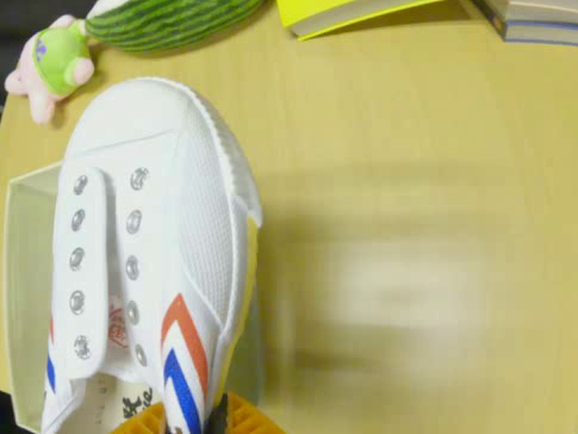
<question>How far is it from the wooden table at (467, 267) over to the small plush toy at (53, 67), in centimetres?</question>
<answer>61.5 centimetres</answer>
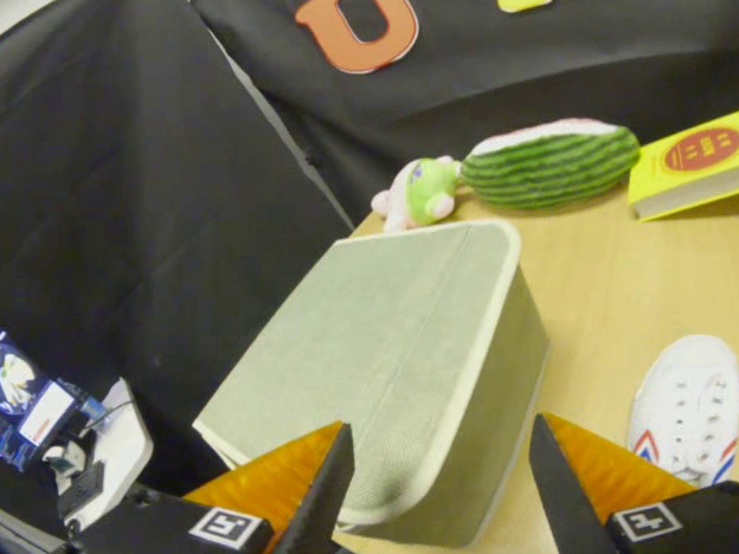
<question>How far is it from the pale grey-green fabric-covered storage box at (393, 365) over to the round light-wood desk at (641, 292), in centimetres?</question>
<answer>29.7 centimetres</answer>
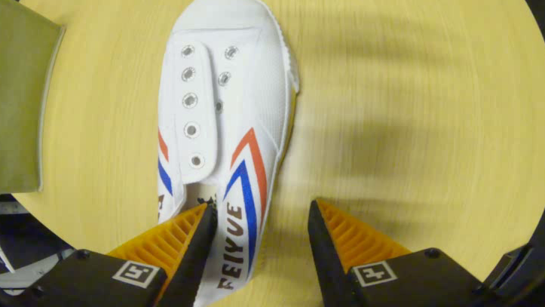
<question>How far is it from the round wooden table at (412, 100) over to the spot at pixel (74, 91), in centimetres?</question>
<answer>32.4 centimetres</answer>
